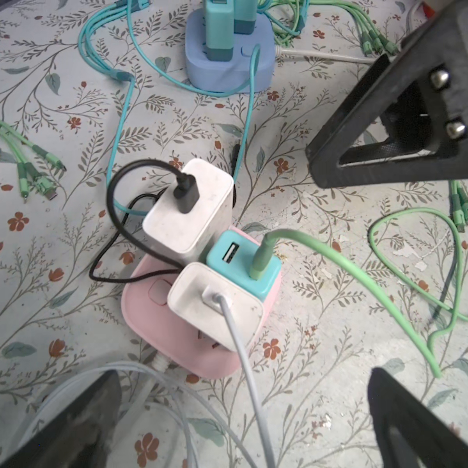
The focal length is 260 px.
Tell me whether the pink socket near (149, 324) is left or right of the blue socket near (229, 61) in the image. Answer: left
does moving the blue socket near (229, 61) to the teal plug near (244, 263) mean bringing it closer to the camera or farther from the camera? Answer: closer
Moving the large white plug near (173, 225) horizontally to reach the teal plug near (244, 263): right or left? Answer: right
To get the large white plug near (173, 225) over to the blue socket near (229, 61), would it have to move closer to the camera or farther from the camera? Answer: farther
Which way in the image, up or down, should the robot move the blue socket near (229, 61) to put it at the teal plug near (244, 263)? Answer: down
